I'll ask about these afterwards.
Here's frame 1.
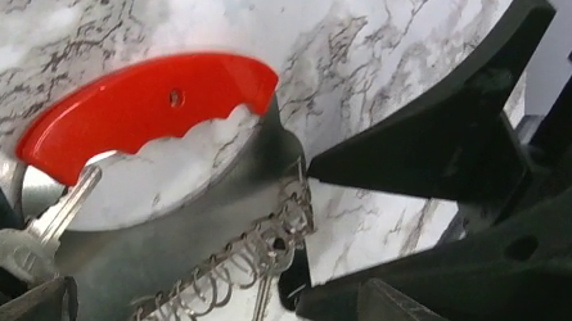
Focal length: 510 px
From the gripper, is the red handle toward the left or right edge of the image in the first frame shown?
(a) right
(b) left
b
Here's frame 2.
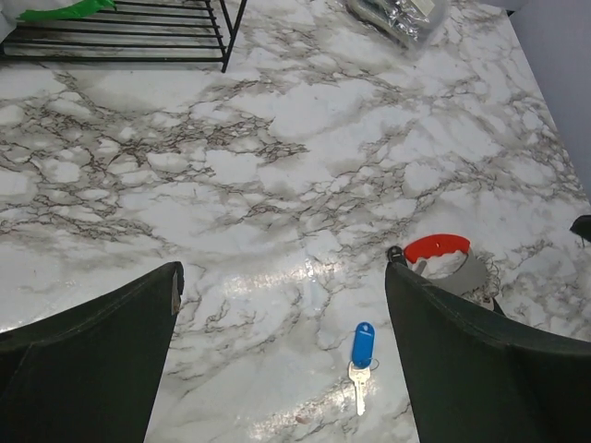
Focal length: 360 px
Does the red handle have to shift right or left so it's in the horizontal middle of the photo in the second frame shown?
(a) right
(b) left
b
